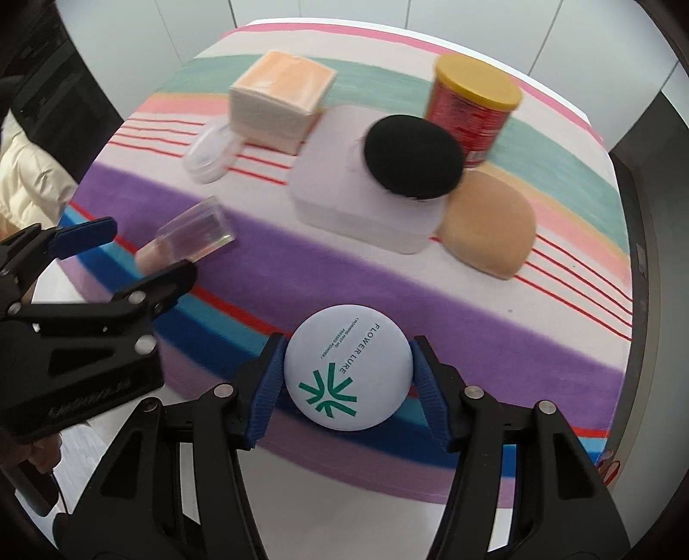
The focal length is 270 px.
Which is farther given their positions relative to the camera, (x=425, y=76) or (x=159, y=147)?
(x=425, y=76)

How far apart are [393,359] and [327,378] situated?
28 millimetres

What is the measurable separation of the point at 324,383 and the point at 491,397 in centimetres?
6.4

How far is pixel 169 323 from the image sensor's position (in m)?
0.12

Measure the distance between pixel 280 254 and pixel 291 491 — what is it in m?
0.13

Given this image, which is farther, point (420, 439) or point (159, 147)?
point (159, 147)

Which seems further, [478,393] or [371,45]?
[371,45]

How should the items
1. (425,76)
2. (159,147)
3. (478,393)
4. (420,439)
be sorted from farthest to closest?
(425,76), (159,147), (420,439), (478,393)

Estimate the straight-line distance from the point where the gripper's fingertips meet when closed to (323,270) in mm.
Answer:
39

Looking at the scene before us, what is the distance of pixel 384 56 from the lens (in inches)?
8.03

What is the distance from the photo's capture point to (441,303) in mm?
128

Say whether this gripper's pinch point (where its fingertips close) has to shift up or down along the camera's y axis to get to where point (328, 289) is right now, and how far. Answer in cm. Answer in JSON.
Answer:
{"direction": "up", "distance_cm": 2.8}

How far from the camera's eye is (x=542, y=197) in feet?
0.49

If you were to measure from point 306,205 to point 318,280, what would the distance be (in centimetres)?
3.7

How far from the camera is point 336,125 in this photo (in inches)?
5.20

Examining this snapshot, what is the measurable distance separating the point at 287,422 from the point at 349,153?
136 millimetres

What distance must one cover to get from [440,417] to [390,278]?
75 millimetres

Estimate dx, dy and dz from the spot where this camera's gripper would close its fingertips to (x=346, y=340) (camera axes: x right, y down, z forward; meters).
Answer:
(-0.001, -0.008, -0.023)

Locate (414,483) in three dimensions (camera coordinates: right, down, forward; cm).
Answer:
(3.5, 10.7, 9.9)

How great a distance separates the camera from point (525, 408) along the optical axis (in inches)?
2.60

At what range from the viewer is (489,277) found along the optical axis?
0.13 meters

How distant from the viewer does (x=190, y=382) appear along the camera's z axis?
11.5 cm

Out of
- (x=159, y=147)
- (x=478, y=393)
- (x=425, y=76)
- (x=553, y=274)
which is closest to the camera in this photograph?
(x=478, y=393)

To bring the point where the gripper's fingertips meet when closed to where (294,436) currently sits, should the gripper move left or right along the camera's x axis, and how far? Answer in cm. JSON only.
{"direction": "left", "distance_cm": 2.6}

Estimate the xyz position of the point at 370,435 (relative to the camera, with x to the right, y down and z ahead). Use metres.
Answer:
(0.012, 0.078, 0.108)

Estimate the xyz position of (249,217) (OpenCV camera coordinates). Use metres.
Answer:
(-0.055, -0.031, 0.143)

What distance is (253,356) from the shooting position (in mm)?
121
